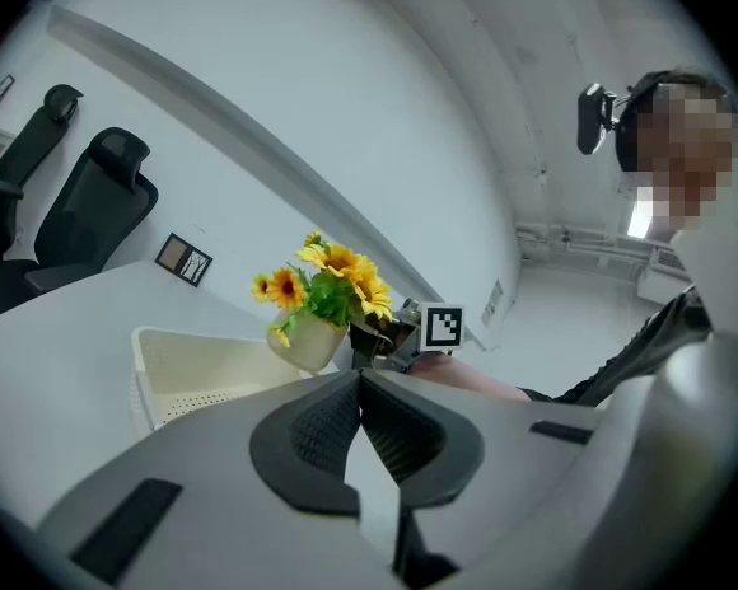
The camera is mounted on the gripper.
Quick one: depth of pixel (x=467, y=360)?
2254 millimeters
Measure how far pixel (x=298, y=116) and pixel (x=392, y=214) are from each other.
651 millimeters
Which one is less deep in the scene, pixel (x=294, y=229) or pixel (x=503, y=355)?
Pixel (x=294, y=229)
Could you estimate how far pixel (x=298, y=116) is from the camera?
577 millimeters
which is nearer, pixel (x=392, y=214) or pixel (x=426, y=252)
Pixel (x=392, y=214)
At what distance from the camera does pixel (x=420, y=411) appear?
69 millimeters
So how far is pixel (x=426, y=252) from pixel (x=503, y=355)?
2071 millimeters
